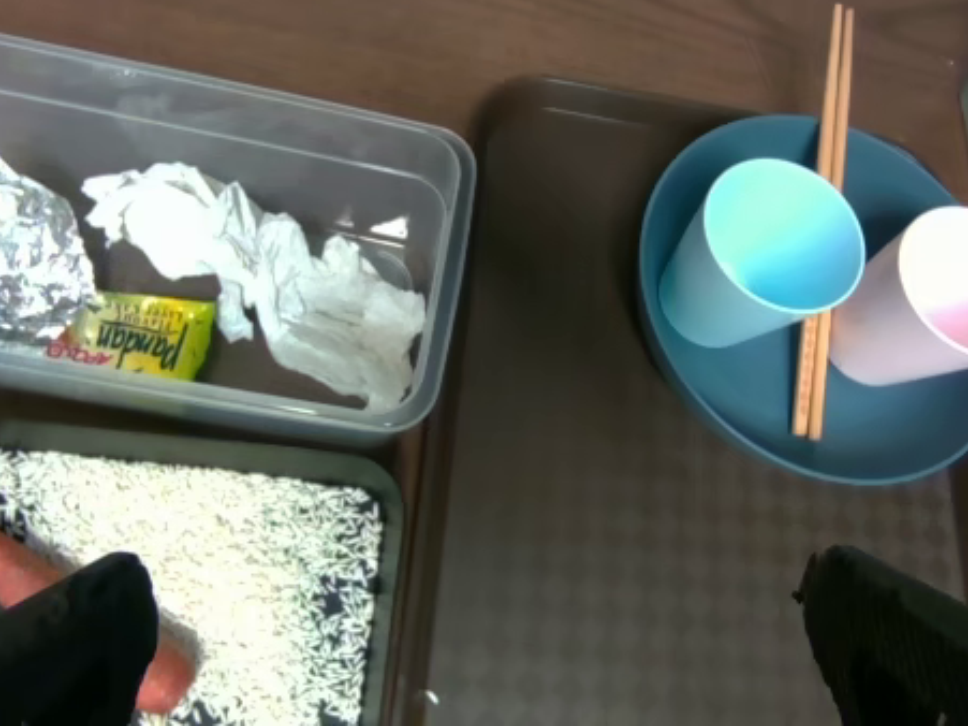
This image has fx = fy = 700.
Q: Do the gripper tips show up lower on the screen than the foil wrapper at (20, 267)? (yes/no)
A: Yes.
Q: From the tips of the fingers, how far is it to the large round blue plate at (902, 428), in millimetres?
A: 348 millimetres away.
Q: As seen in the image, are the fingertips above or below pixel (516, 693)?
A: The fingertips appear above pixel (516, 693) in the image.
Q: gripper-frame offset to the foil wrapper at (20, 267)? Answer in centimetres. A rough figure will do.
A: The hand-frame displacement from the fingertips to the foil wrapper at (20, 267) is 21 centimetres to the left, 4 centimetres down and 24 centimetres forward.
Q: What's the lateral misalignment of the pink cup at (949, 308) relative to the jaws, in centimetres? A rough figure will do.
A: Maybe 25 centimetres to the right.
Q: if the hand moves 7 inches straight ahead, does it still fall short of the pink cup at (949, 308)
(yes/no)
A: Yes.
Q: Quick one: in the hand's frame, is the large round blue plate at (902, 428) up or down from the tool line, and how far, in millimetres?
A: The gripper's vertical error to the large round blue plate at (902, 428), expressed in its own frame, is 128 millimetres down.
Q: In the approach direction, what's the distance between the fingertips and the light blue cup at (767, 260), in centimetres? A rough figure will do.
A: Something like 27 centimetres.
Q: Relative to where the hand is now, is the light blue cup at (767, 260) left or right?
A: The answer is right.
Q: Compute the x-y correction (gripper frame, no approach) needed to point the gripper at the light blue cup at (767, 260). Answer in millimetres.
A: In the tool frame, pointing the fingers straight at the light blue cup at (767, 260) calls for a shift of 151 millimetres to the right and 50 millimetres down.
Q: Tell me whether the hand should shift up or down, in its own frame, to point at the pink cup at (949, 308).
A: For pointing at the pink cup at (949, 308), the required vertical shift in the gripper's own frame is down.
